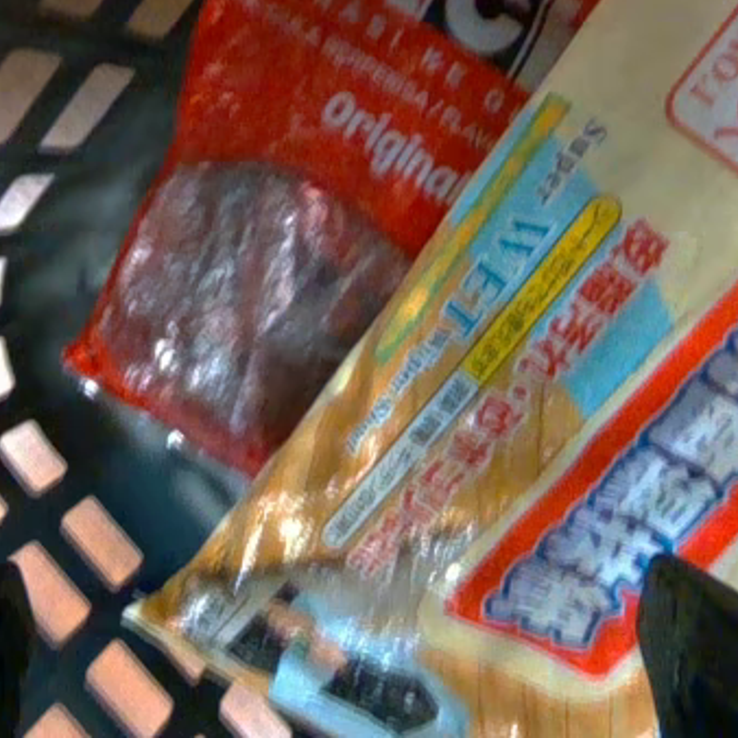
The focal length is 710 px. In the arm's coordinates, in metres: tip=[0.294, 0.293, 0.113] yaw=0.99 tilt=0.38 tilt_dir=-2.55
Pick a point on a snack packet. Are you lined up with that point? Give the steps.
Snack packet: at (370, 57)
Where the gripper would land: (407, 475)
Gap right in the picture ~ -0.013 m
Gap up in the picture ~ 0.071 m
Picture right, in the arm's axes = (cos(yaw), sin(yaw)) = (cos(0.99), sin(0.99)) = (0.549, 0.836)
Picture up, in the arm's axes = (-sin(yaw), cos(yaw)) = (-0.836, 0.549)
Move = gap right * picture right + gap up * picture up = -0.013 * (0.549, 0.836) + 0.071 * (-0.836, 0.549) = (-0.066, 0.028) m
New position = tip + move = (0.294, 0.293) + (-0.066, 0.028) = (0.228, 0.321) m
Distance to move = sqrt((-0.066)**2 + 0.028**2) = 0.072 m
Lined up (within 0.02 m)? 0.072 >= 0.02, so no
